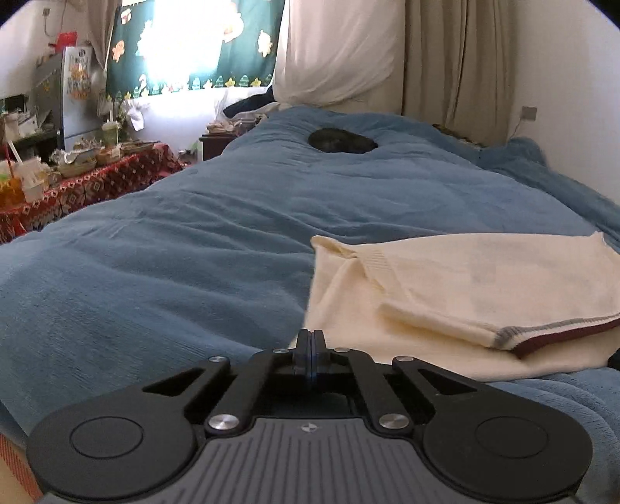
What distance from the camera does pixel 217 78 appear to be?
1.608 m

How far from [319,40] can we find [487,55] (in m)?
1.121

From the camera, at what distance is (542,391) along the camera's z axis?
0.418ft

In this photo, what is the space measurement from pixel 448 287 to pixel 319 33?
1.916m

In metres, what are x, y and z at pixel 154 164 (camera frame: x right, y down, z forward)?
(-0.787, -0.534, 1.230)

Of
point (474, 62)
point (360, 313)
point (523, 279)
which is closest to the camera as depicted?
point (360, 313)

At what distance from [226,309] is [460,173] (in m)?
0.691

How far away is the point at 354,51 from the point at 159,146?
1298mm

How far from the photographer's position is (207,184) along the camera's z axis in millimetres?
415

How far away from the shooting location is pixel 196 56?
152.0cm

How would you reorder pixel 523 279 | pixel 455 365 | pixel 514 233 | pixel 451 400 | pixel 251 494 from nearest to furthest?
pixel 251 494
pixel 451 400
pixel 455 365
pixel 523 279
pixel 514 233

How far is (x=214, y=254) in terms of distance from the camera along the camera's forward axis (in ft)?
0.734

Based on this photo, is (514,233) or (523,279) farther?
(514,233)

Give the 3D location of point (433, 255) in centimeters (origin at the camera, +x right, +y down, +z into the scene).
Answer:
(12.6, -1.6, 27.8)

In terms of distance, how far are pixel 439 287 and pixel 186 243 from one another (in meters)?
0.223

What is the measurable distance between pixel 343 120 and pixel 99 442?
1.576 meters

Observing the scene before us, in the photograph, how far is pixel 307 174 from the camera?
1.881 ft

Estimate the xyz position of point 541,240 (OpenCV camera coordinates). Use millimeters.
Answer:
(308, -39, 291)

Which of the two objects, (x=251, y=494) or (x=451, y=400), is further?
(x=451, y=400)

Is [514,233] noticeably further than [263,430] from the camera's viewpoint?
Yes

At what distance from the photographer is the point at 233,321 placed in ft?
0.518

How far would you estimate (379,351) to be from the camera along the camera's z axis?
16.6 centimetres

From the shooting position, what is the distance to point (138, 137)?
1950 mm
